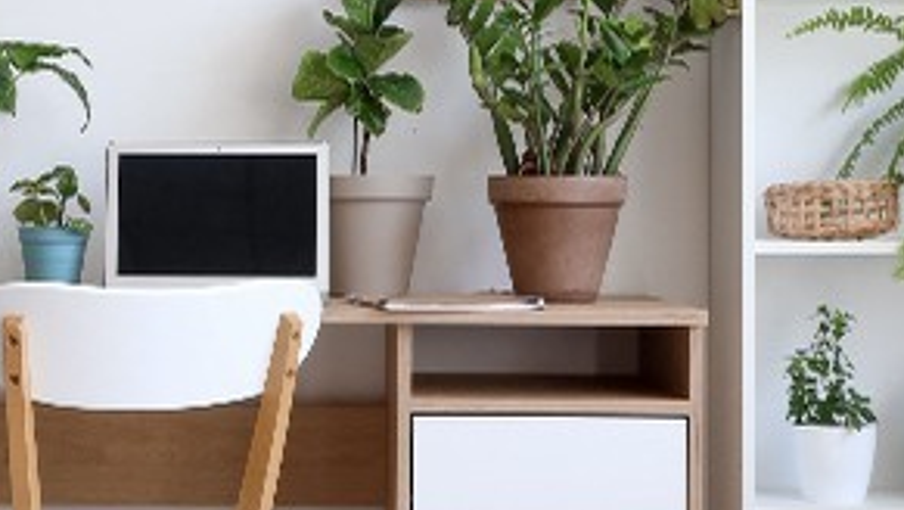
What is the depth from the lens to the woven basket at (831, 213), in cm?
321.5
